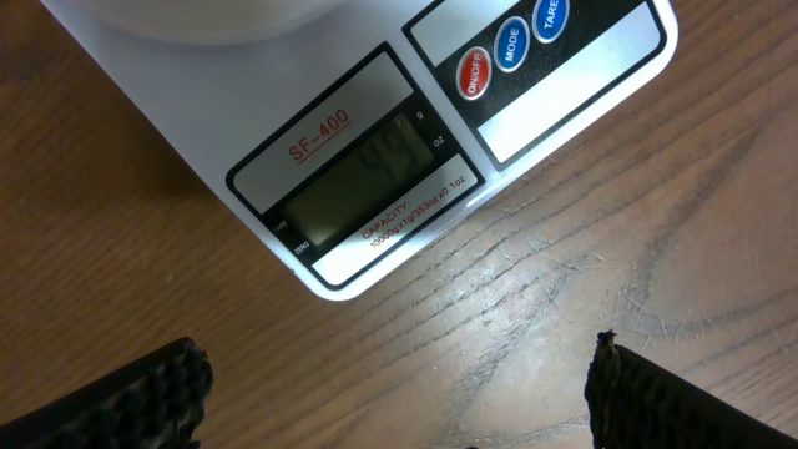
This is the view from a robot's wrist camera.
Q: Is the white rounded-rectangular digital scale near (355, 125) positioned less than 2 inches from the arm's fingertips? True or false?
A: false
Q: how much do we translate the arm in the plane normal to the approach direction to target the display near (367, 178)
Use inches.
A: 0 left, 1 up
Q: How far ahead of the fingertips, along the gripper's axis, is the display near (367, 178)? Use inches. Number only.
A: 2
